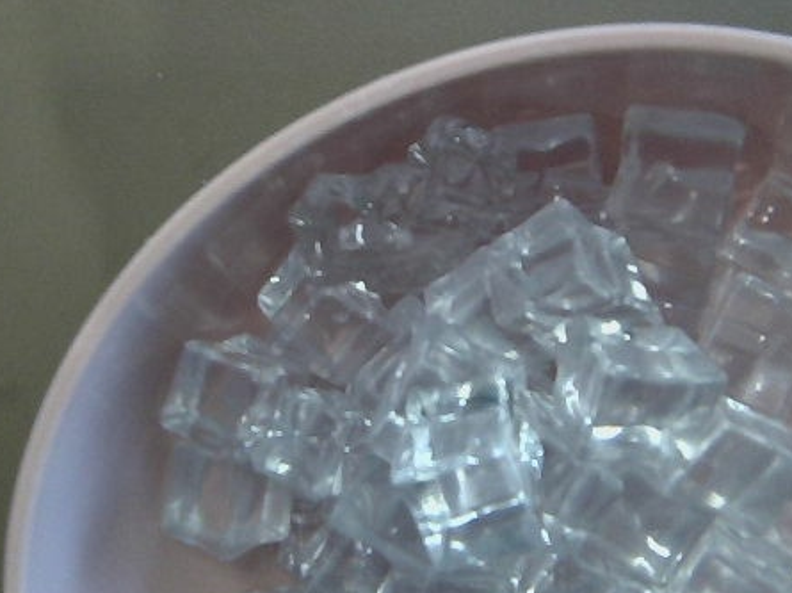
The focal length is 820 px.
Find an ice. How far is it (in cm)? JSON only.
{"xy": [225, 508], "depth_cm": 18.5}
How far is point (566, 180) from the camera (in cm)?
17.1
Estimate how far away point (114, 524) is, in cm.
16.6
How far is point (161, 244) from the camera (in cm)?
12.3
